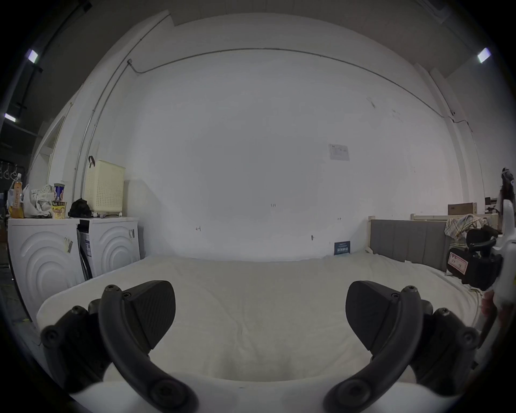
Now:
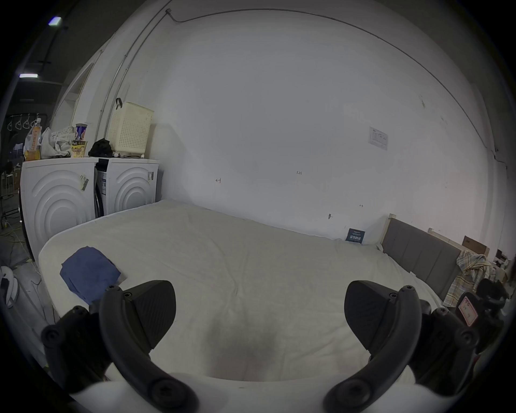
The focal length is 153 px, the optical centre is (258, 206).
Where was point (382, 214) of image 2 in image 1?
[361, 220]
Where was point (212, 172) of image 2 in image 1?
[191, 221]
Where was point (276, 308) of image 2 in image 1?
[283, 335]
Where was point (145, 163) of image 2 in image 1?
[124, 221]
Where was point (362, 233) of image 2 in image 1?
[348, 243]
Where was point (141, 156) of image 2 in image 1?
[119, 215]
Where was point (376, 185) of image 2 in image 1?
[348, 195]
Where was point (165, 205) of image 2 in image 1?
[151, 261]
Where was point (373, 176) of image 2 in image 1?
[342, 188]
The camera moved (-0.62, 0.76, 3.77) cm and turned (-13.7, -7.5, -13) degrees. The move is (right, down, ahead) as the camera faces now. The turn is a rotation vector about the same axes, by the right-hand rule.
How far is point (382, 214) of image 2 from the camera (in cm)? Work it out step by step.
Match in image 1: (361, 220)
Lens distortion: too large to triangulate
Depth by eye ≈ 111.3 cm
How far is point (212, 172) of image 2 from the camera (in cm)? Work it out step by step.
Match in image 1: (191, 221)
Lens distortion: small
Without the rotation = (191, 221) rotated by (13.7, 7.5, 13) degrees = (215, 172)
Parallax in x = 215 - 212 = 3 px, too small to triangulate
Depth by eye ≈ 128.0 cm
